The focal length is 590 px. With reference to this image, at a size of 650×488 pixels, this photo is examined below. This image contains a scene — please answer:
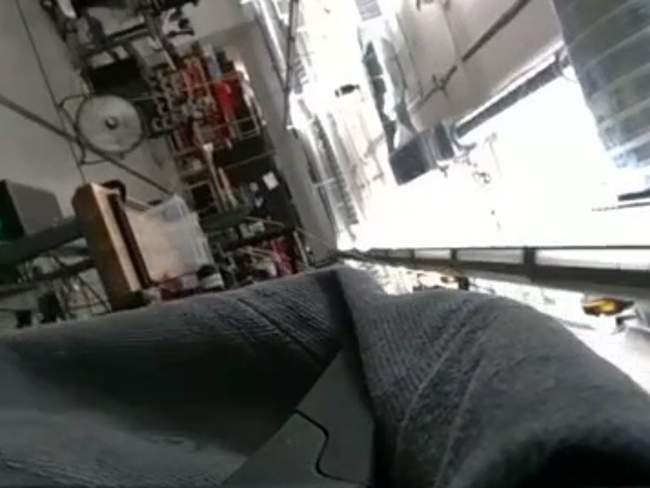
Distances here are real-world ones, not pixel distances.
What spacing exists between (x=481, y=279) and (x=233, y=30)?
135.08 inches

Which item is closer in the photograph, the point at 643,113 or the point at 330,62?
the point at 643,113

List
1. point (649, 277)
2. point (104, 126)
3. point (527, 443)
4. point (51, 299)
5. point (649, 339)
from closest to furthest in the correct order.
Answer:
point (527, 443) < point (649, 277) < point (51, 299) < point (649, 339) < point (104, 126)

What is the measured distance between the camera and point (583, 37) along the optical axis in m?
2.408

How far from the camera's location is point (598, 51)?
7.830 ft

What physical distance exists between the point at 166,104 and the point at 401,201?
2415 millimetres

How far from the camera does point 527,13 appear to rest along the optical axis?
3297mm

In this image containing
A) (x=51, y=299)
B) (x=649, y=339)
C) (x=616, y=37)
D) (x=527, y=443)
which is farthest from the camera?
(x=649, y=339)

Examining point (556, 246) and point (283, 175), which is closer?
point (556, 246)

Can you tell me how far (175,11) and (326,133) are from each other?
5.862 ft

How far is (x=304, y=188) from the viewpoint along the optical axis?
18.834 ft

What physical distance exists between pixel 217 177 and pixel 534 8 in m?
3.407

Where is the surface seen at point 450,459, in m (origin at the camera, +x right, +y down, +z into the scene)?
(0.015, 0.025, 0.067)

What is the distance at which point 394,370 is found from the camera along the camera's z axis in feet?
0.294

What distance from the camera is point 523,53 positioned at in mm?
3429

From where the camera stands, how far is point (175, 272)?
217.6cm

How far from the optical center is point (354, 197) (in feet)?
18.854

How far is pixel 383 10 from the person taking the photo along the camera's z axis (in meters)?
4.886

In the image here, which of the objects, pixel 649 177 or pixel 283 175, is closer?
pixel 649 177

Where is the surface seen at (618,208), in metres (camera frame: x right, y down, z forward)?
(1.289, -0.155, 2.573)

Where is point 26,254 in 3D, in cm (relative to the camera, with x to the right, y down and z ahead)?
(-89.2, 3.1, 176.8)

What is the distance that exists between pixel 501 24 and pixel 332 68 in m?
2.304

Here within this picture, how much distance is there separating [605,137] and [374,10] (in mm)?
2998
